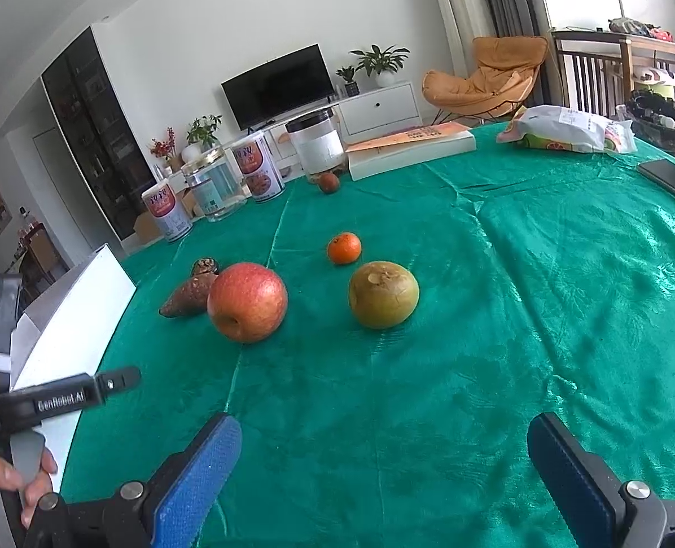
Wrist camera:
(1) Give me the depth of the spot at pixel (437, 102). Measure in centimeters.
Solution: approximately 183.0 centimeters
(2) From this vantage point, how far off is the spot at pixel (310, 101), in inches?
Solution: approximately 107.6 inches
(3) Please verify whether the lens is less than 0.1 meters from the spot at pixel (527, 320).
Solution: no
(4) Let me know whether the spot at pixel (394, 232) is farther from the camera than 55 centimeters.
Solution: no
